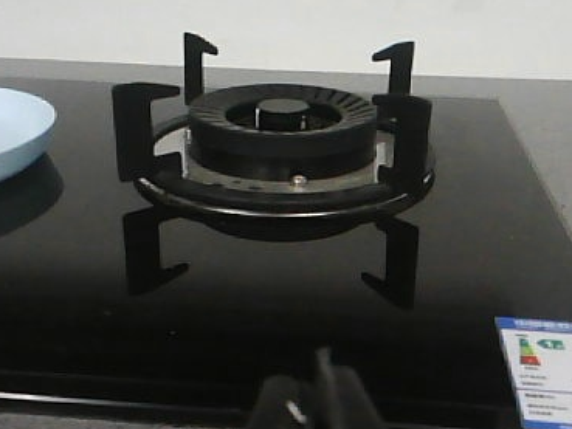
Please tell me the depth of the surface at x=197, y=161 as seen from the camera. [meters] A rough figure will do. Roughly 0.42m from the viewpoint.
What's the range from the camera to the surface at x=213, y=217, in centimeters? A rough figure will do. Close to 37cm.
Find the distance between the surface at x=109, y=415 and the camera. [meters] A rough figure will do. It's 0.24m away.
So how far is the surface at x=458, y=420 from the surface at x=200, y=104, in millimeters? Looks like 272mm.
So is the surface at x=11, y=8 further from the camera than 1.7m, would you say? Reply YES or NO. NO
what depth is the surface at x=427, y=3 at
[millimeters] The camera is 689mm from the surface at x=427, y=3.
